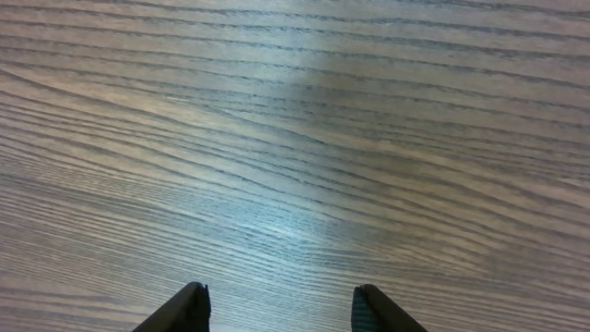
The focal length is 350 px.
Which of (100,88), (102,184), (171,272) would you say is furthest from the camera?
(171,272)

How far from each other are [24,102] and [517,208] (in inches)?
11.33

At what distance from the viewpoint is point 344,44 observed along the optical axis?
171 mm

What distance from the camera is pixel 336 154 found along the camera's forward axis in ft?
0.637

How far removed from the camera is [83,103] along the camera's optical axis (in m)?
0.197

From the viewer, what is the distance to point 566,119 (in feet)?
0.574

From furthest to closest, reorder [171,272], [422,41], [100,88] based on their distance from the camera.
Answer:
[171,272] > [100,88] > [422,41]

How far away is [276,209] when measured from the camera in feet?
0.697

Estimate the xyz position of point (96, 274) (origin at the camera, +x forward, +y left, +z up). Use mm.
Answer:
(251, 147, -80)

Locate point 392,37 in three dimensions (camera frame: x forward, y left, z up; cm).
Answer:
(16.8, -4.6, 6.0)

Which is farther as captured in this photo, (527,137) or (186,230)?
(186,230)

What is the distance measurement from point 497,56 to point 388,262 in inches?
5.02

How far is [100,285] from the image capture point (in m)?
0.255

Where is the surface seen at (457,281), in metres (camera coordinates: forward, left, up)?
(0.220, -0.100, -0.071)

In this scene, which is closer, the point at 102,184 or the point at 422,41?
the point at 422,41

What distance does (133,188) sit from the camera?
0.217 metres

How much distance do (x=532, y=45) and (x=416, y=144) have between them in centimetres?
6.6

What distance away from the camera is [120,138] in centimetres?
20.4

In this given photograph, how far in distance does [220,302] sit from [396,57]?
197 millimetres

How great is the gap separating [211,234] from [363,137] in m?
0.113

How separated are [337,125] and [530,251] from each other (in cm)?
13.5

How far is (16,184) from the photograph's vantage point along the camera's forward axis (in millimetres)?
225

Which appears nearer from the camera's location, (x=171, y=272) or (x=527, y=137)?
(x=527, y=137)
